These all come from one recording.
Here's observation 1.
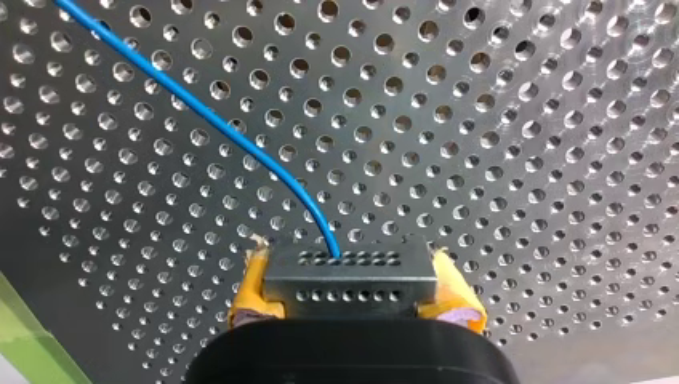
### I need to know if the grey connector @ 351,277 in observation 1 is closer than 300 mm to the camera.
yes

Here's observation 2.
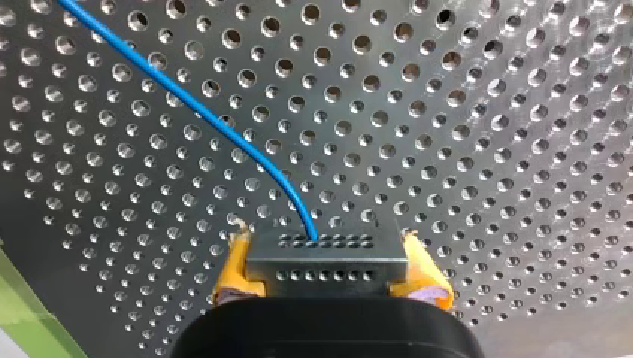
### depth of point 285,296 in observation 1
115 mm

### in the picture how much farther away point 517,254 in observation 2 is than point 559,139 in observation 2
43 mm

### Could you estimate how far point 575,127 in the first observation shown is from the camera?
238 mm

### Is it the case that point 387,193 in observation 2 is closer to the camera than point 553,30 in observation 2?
no

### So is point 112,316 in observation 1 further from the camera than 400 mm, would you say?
no

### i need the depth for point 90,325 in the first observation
318 mm

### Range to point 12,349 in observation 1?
332 mm

